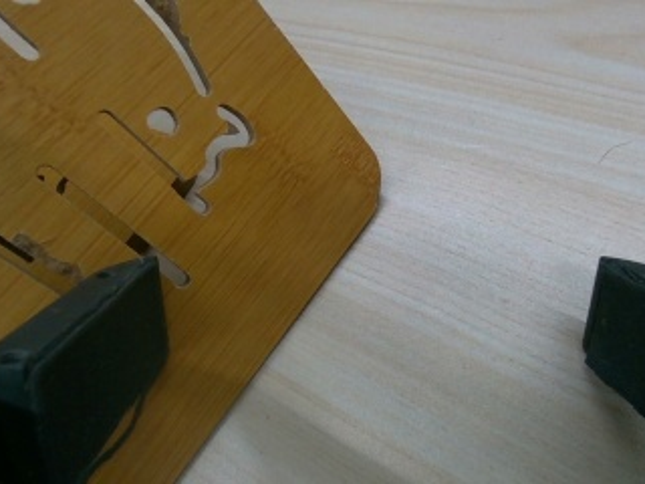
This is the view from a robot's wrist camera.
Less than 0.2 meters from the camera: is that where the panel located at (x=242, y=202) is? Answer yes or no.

Yes.

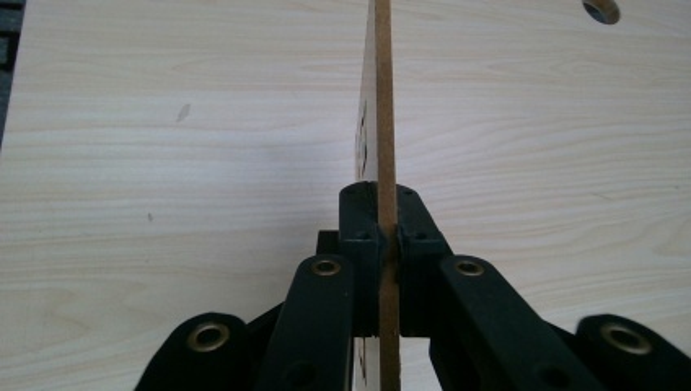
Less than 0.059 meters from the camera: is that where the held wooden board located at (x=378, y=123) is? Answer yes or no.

No.

